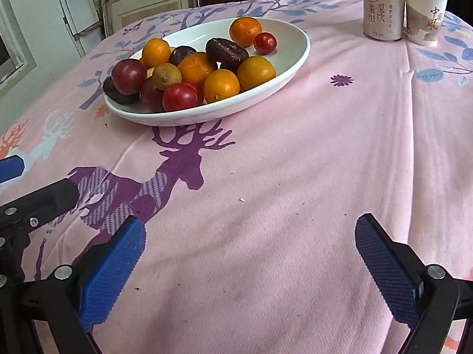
After rotating the photo 90 degrees counterclockwise, is the paper cup higher or lower than the small red tomato at (179,96)?
Higher.
Would you need to subtract from the paper cup's x-coordinate to reach the centre's x?
Yes.
